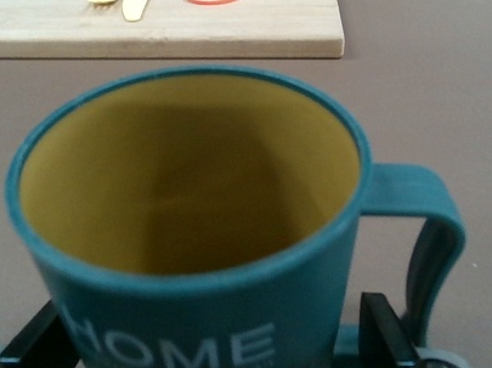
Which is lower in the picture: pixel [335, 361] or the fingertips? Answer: Pixel [335, 361].
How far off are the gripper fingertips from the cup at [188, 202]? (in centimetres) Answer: Roughly 4.6 centimetres.
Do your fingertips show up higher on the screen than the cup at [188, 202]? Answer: No.
